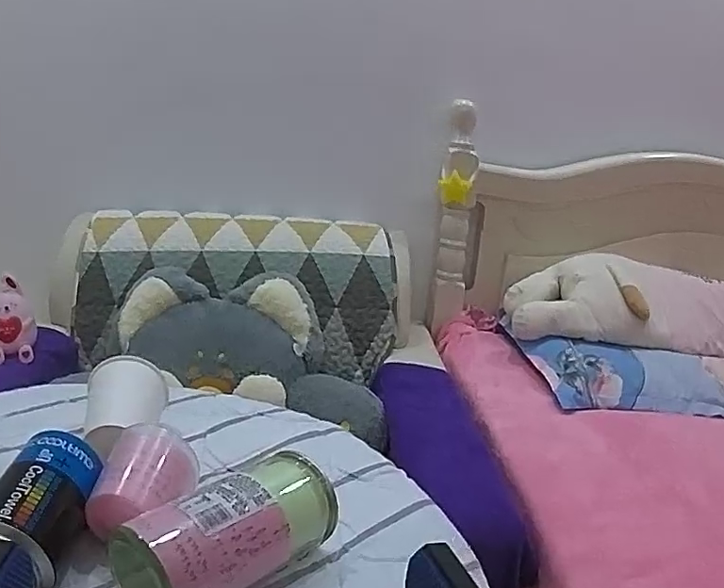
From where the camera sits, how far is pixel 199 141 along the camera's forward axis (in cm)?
123.4

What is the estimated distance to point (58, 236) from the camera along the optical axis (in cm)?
125.8

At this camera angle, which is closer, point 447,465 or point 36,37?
point 447,465

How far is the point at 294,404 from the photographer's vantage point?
964 millimetres

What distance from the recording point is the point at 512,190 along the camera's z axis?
128.5cm

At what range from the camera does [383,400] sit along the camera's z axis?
98.3cm

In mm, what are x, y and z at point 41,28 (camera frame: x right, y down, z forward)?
(-685, -660, 1113)

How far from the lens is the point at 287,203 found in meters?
1.292

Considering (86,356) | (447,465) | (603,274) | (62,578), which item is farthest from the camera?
(603,274)

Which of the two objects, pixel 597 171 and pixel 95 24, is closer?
pixel 95 24

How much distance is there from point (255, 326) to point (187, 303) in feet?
0.433

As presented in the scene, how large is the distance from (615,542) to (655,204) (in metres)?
0.954

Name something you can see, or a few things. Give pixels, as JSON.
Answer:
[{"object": "pink-labelled glass jar", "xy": [223, 542]}]

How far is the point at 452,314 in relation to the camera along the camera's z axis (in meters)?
1.345

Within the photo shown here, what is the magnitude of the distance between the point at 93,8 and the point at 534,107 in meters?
1.013

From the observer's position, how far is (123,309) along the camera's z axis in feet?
3.409

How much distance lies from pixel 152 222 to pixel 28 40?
55.8 cm

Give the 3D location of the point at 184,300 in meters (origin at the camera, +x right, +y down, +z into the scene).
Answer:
(-0.324, 0.008, 1.036)
